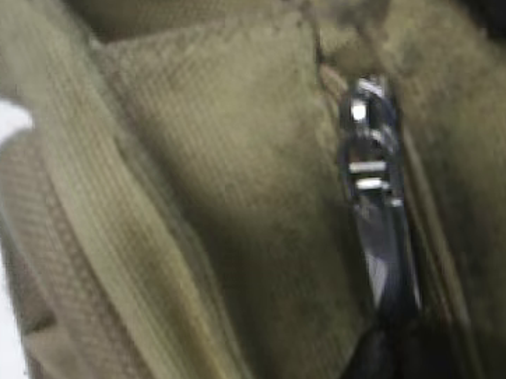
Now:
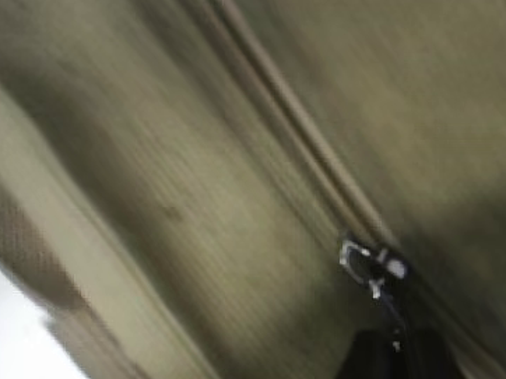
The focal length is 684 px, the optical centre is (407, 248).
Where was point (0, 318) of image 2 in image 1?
out of view
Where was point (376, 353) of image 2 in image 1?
on the gripper
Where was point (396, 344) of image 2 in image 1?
on the gripper
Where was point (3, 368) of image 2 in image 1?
out of view
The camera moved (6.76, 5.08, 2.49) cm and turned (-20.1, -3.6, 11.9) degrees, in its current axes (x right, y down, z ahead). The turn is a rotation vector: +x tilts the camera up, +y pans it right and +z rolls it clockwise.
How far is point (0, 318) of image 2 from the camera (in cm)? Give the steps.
Same point in image 1: out of view, so can't triangulate
Depth ≈ 25.3 cm
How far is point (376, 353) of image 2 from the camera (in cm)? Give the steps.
Same point in image 1: it moves with the camera, so can't triangulate
Depth ≈ 10.9 cm
